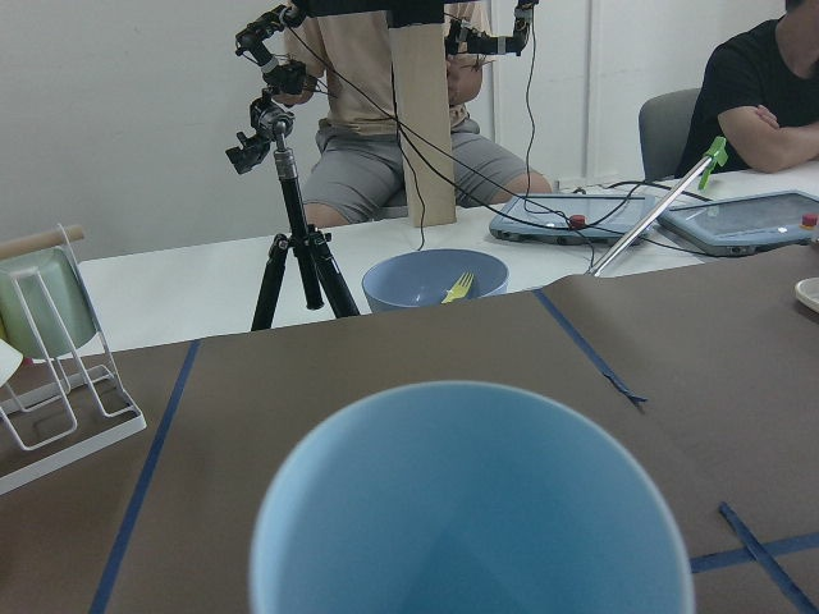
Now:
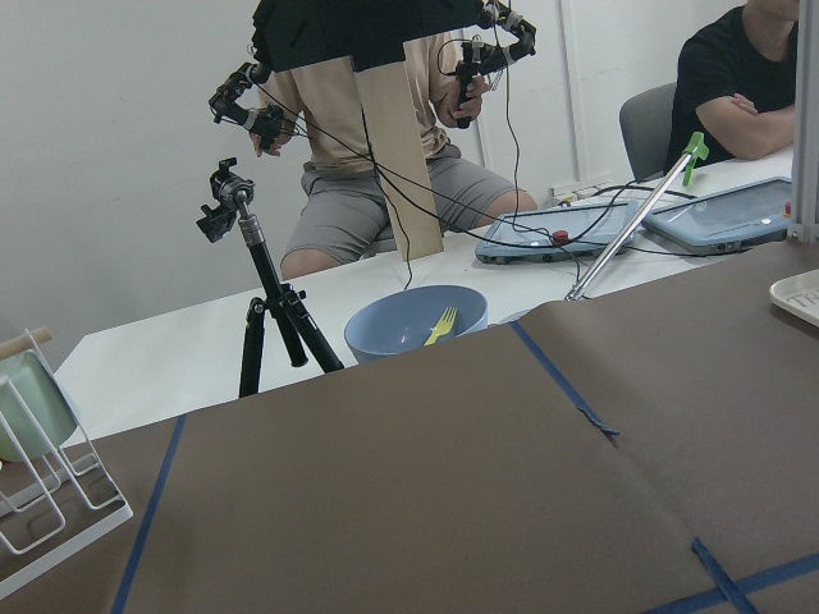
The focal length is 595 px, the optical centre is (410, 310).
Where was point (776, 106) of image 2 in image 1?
[797, 123]
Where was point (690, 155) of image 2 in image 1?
[711, 158]
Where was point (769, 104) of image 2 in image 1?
[791, 119]
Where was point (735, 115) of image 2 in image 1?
[756, 126]
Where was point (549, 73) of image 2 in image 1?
[571, 65]
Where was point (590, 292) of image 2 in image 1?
[606, 274]
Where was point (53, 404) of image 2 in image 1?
[77, 305]
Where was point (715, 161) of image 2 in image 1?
[731, 170]
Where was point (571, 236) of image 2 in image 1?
[588, 221]
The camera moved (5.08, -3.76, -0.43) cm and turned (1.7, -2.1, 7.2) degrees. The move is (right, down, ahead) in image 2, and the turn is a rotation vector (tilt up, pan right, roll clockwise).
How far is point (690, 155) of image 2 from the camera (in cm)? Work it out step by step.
Match in image 1: (711, 158)
Lens distortion: small
Without the rotation = (711, 158) rotated by (-1.7, 2.1, -7.2) degrees = (716, 136)
Shift in x = 716 - 690 = 26 px
Pixels from centre = 716 - 410 = 306 px
Depth = (focal length * move right - pixels from centre * move ahead) / shift = (595 * 5.08 - 306 * (-0.43)) / 26 = (3022.6 - (-131.58)) / 26 = 3154.18 / 26 = 121.3 cm
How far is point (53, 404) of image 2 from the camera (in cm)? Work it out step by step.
Match in image 1: (77, 305)
Lens distortion: small
Without the rotation = (77, 305) rotated by (-1.7, 2.1, -7.2) degrees = (108, 362)
Shift in x = 108 - 53 = 55 px
Pixels from centre = 108 - 410 = -302 px
Depth = (focal length * move right - pixels from centre * move ahead) / shift = (595 * 5.08 - (-302) * (-0.43)) / 55 = (3022.6 - 129.86) / 55 = 2892.74 / 55 = 52.6 cm
